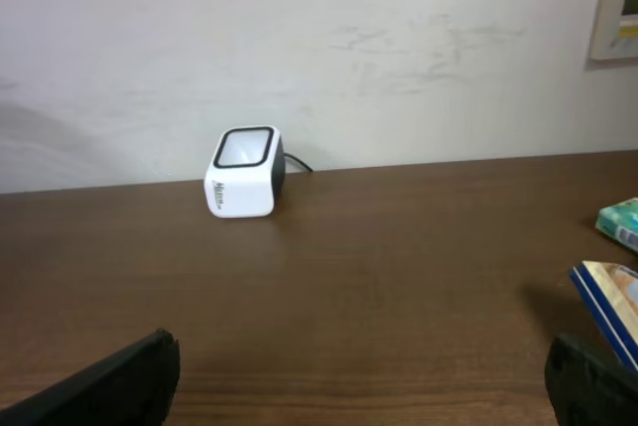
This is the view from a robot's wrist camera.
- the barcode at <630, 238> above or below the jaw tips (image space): Above
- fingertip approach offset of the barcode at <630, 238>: 0.265 meters
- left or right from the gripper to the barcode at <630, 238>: Right
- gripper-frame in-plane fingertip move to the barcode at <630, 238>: Right: 0.268 meters, then down: 0.111 meters
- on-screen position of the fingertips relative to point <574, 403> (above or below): Above
